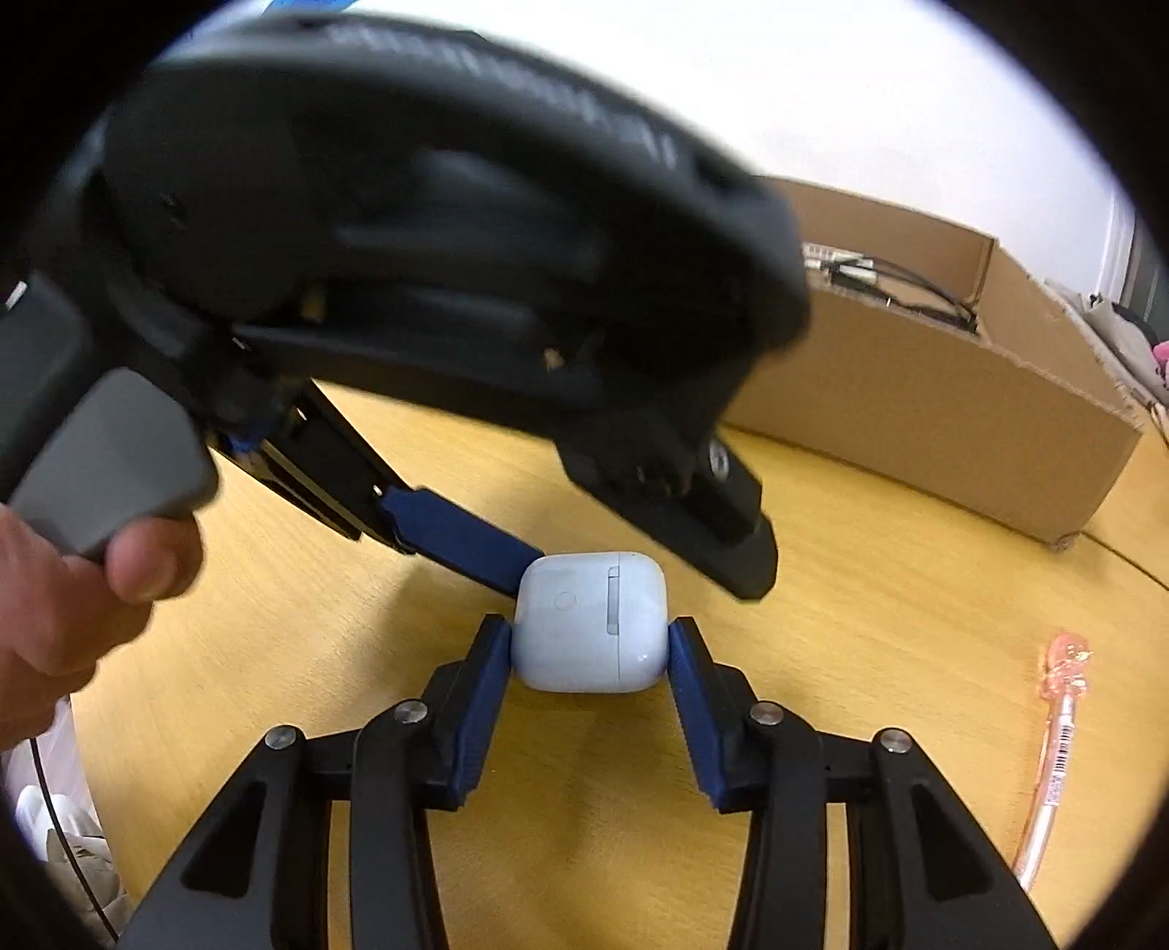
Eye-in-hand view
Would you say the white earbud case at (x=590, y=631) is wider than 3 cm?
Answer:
Yes.
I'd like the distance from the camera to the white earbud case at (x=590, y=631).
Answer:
10.9 cm.
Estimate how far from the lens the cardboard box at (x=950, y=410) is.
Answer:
12.8 cm.
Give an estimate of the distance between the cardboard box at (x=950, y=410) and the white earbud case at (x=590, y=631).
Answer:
15.3 cm.
